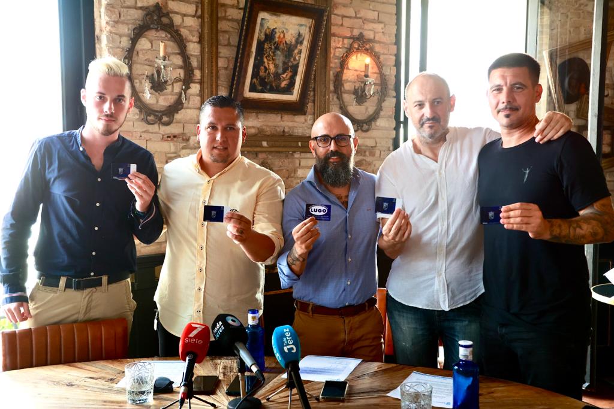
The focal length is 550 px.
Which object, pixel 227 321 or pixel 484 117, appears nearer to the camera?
pixel 227 321

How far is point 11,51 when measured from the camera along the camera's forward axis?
3.63m

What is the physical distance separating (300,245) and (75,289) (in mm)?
1198

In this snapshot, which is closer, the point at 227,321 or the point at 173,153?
the point at 227,321

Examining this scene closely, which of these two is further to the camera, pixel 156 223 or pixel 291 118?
pixel 291 118

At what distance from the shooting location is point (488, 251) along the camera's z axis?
2566mm

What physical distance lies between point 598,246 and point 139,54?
383cm

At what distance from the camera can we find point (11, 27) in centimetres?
360

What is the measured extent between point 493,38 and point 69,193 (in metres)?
4.53

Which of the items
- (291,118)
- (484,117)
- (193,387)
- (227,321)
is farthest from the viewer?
(484,117)

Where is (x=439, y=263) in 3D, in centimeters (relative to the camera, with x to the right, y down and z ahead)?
(64, 28, 266)

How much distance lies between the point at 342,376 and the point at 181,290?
1.03 metres

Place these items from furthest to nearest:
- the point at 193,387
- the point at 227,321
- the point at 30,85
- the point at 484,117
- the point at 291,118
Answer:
1. the point at 484,117
2. the point at 291,118
3. the point at 30,85
4. the point at 193,387
5. the point at 227,321

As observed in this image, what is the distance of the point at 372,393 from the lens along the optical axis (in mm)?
2061

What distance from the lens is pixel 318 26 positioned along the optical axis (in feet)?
15.2

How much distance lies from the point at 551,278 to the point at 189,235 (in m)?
1.73

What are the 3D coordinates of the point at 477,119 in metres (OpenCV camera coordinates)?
(1.78, -0.89, 5.73)

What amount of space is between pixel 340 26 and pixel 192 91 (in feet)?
5.23

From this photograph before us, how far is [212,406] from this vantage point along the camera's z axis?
1.97 metres

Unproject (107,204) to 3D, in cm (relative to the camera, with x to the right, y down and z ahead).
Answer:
(-102, 0, 282)

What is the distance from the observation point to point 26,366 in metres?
2.55

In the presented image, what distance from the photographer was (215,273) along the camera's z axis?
2803 millimetres

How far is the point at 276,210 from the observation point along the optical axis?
288 cm
